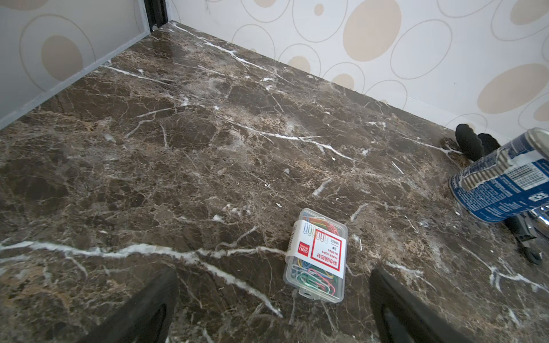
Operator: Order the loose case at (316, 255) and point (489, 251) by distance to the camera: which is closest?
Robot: The loose case at (316, 255)
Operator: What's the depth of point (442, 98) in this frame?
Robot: About 45.1 centimeters
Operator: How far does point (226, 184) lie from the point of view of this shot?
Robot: About 22.0 centimeters
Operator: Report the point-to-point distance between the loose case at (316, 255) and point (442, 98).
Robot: About 51.0 centimeters
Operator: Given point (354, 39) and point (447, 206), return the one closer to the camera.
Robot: Point (447, 206)
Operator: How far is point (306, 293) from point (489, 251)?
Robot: About 28.9 centimeters
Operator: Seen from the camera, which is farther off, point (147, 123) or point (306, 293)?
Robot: Point (147, 123)
